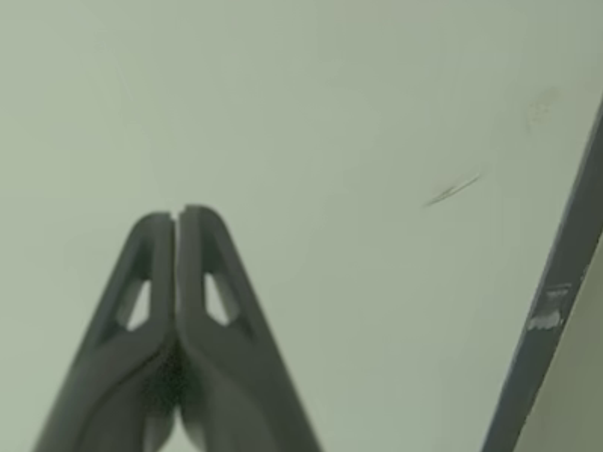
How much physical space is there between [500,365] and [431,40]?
0.448 m

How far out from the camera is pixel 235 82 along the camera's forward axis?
1.899 ft

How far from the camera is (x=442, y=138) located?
671 mm

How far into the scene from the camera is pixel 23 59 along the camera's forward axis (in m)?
0.516

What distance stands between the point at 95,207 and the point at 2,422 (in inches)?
12.37

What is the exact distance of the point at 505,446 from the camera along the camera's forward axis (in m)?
1.019

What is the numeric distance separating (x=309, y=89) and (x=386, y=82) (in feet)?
0.202

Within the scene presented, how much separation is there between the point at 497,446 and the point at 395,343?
0.274m

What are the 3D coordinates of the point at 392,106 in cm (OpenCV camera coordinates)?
(7.2, -9.7, 63.5)

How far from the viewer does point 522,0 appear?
1.967 ft

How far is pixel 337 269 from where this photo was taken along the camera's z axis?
0.747m

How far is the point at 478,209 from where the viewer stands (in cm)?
73.8

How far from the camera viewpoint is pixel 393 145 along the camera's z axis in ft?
2.172

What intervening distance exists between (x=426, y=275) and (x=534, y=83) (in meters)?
0.217

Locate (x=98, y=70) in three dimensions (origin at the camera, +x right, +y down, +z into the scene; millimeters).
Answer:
(-148, -116, 539)

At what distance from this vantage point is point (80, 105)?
55.4 centimetres

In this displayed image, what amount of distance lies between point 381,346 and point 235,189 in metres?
0.286

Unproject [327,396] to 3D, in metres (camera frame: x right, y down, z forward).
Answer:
(0.028, 0.193, 0.880)
